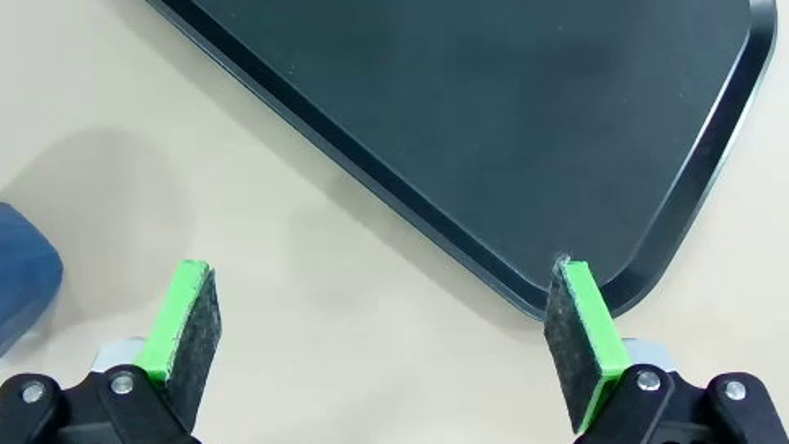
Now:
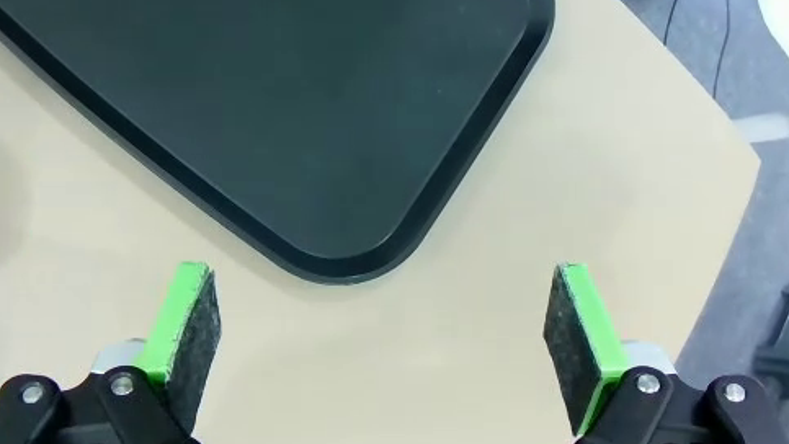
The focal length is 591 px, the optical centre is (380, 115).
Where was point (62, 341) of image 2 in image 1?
[226, 401]
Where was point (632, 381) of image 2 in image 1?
on the gripper
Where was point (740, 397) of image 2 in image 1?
on the gripper
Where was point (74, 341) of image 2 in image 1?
[242, 401]
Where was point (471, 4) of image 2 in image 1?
[701, 2]
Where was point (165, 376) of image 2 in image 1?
on the gripper
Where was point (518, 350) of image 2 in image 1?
hidden
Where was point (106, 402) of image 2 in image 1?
on the gripper
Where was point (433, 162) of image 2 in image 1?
[670, 180]
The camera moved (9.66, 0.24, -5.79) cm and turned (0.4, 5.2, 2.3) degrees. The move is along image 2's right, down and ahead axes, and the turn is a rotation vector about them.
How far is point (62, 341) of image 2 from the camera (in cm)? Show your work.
In image 1: (226, 401)
Lens distortion: too large to triangulate
Depth ≈ 28.5 cm
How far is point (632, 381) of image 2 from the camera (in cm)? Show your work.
In image 1: it moves with the camera, so can't triangulate
Depth ≈ 8.9 cm
